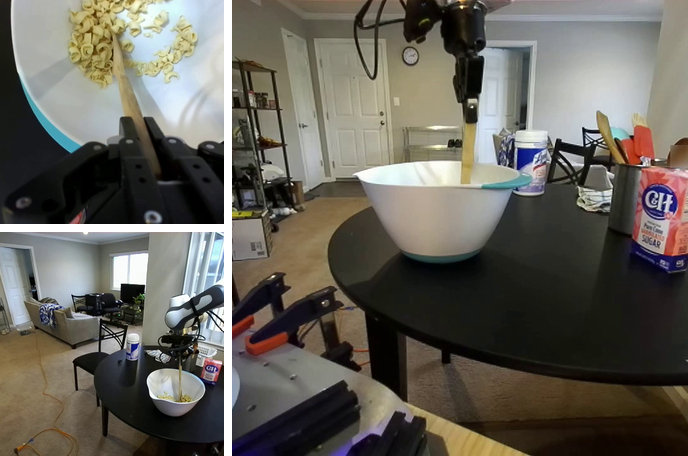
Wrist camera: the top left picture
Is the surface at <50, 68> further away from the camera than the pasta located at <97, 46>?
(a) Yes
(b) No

b

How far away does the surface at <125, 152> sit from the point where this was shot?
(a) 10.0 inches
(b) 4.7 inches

b

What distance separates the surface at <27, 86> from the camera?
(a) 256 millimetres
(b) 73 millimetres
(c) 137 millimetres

a

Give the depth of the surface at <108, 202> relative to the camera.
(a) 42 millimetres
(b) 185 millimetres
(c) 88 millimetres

c

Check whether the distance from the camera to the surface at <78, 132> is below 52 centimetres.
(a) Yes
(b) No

a

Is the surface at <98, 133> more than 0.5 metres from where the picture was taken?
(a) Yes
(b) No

b

